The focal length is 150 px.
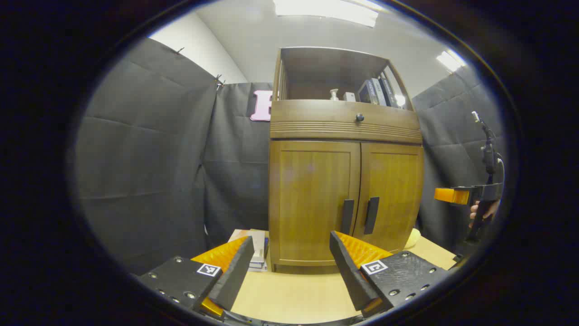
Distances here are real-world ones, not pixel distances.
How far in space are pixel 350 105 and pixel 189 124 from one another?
0.96m

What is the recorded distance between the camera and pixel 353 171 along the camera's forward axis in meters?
0.43

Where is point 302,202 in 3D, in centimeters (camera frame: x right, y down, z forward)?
(4.1, 13.9, 44.4)

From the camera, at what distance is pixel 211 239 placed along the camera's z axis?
912 millimetres

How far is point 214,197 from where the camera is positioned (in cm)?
94.6

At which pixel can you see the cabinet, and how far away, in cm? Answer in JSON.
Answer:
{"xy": [344, 181], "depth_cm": 43.3}

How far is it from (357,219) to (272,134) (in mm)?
432

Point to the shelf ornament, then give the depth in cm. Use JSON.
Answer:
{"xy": [334, 94], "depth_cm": 67.5}

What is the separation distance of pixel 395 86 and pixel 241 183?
1195 millimetres

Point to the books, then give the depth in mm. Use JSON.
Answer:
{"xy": [258, 253], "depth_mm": 496}

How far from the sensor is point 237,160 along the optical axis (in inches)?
39.12

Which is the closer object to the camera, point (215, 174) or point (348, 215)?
point (348, 215)

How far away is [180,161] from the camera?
70.9 cm

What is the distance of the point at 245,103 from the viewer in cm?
106.2

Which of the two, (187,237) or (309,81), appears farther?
(309,81)

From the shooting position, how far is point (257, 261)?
18.27 inches

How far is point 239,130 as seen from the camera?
1025 mm

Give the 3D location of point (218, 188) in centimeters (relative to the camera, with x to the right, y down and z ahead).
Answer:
(-52.4, 20.6, 95.7)

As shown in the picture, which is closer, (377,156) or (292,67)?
(377,156)

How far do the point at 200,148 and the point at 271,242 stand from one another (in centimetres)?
85.0
